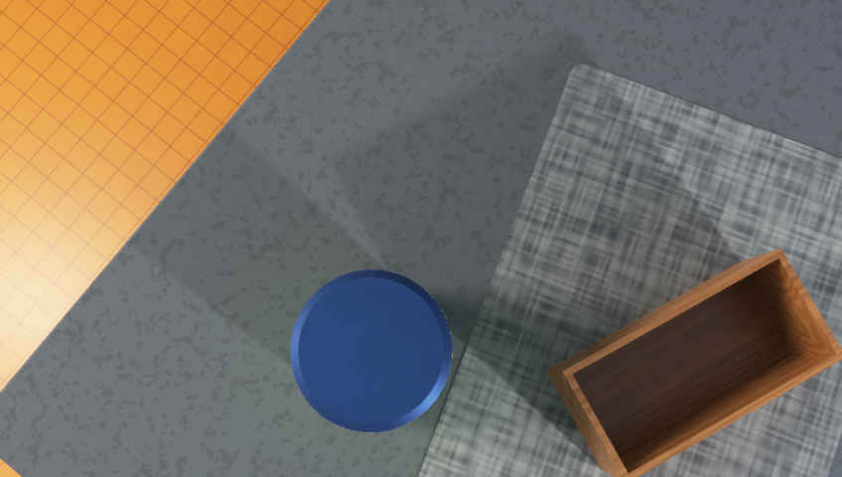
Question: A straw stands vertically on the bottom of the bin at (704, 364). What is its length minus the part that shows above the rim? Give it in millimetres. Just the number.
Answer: 56

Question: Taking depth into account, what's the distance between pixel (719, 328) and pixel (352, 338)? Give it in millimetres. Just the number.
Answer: 227

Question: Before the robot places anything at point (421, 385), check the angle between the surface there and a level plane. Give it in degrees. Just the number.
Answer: 0

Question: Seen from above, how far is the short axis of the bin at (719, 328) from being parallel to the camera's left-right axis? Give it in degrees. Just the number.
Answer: 61

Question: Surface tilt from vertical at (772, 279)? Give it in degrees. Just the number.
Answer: 0

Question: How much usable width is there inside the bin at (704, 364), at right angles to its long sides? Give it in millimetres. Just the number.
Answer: 56

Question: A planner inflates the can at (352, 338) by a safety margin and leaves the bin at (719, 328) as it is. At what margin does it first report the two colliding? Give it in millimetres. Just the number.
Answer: 57

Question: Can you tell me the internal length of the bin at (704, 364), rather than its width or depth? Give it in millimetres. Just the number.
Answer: 122

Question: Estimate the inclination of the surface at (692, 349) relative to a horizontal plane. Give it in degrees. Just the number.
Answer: 0

